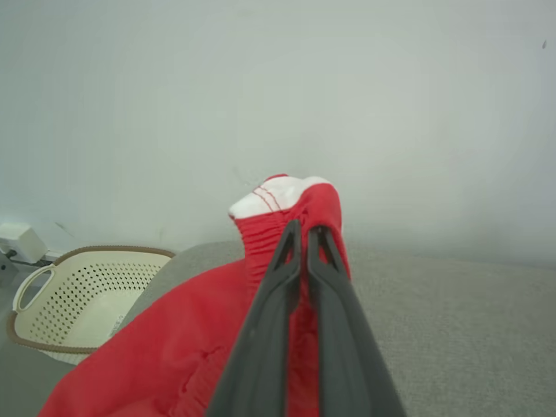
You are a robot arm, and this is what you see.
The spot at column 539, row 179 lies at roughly 356 millimeters from the camera.
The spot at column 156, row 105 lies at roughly 376 millimeters from the camera.
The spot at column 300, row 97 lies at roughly 346 millimeters from the camera.
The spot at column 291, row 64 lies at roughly 327 millimeters from the camera.
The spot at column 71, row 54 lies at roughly 353 millimeters from the camera.
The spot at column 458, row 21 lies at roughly 279 millimeters from the camera.
